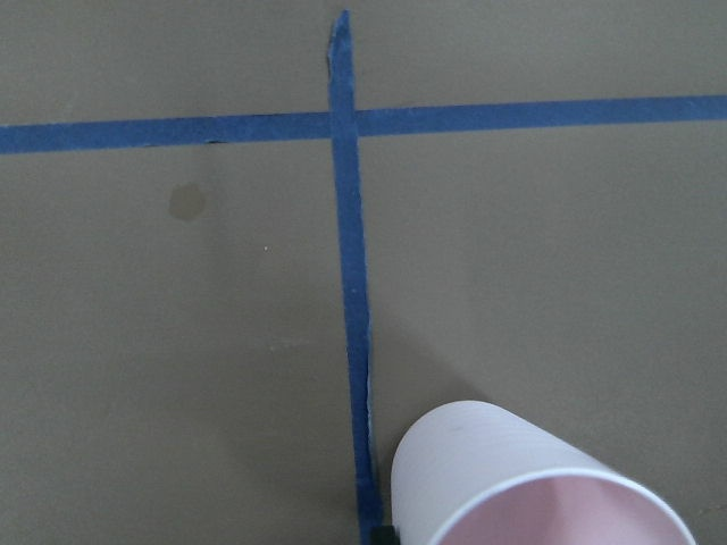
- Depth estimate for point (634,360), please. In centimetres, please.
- 21.8 centimetres
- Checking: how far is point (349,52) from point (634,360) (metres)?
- 0.169 metres
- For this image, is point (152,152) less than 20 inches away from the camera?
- yes
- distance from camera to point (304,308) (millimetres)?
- 203 millimetres
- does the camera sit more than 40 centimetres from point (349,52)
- no
